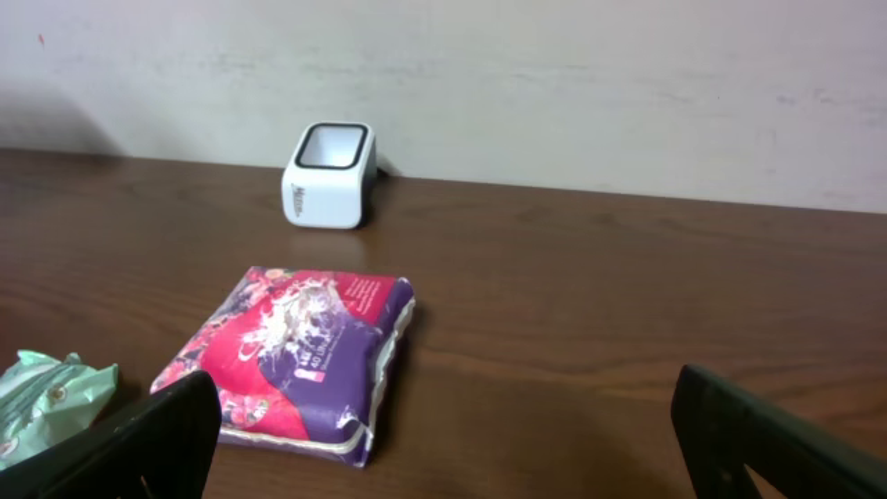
The forward offset of the mint-green packet at (57, 392) from the gripper's fingertips along the gripper's axis is 0.126 m.
For alignment with the mint-green packet at (57, 392), the direction of travel is left.
